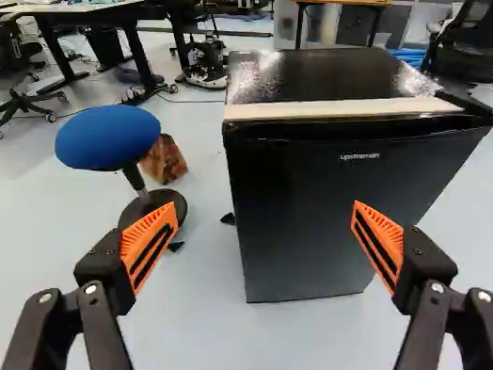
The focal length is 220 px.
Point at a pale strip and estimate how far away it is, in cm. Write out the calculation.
Pixel: (347, 107)
Edge pixels: (224, 113), (453, 104)
Size in pixels = sqrt((453 - 224)**2 + (113 - 104)**2) = 229 px
Actual size ~ 41.2 cm
Depth = focal length * actual size / size in pixels = 220 * 41.2 / 229 = 39.6 cm
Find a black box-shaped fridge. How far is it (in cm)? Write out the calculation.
Pixel: (318, 198)
Edge pixels: (229, 179), (461, 165)
Size in pixels = sqrt((461 - 229)**2 + (179 - 165)**2) = 232 px
Actual size ~ 45.0 cm
Depth = focal length * actual size / size in pixels = 220 * 45.0 / 232 = 42.7 cm
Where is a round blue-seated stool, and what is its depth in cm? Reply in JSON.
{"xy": [107, 138], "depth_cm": 65.7}
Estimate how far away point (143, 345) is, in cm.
75.2
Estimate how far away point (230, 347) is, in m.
0.75
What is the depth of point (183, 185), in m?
1.30
